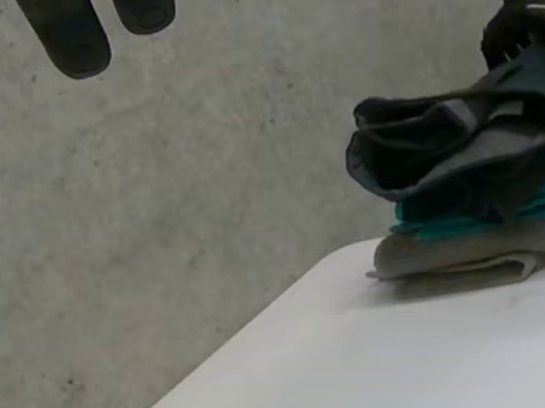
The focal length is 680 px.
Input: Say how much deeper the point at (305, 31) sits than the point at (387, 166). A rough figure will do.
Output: 43 centimetres.
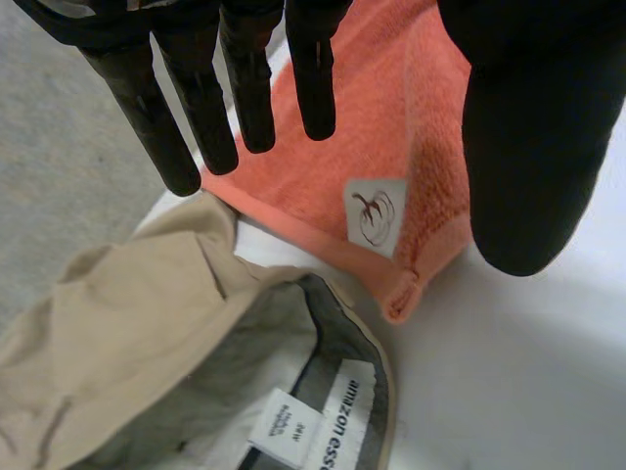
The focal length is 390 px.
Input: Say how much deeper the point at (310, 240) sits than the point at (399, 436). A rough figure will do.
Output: 11 centimetres.
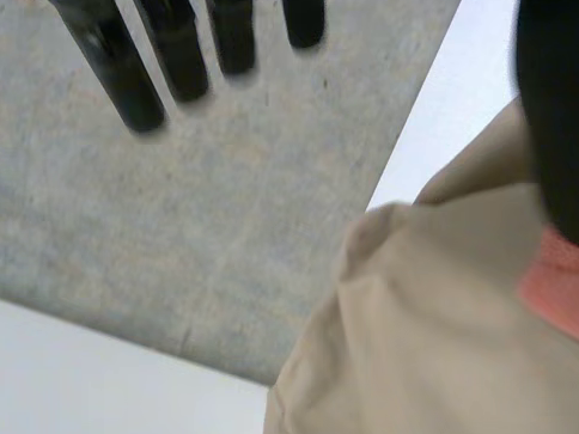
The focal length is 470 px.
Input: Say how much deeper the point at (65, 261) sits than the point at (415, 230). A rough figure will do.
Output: 31 centimetres.
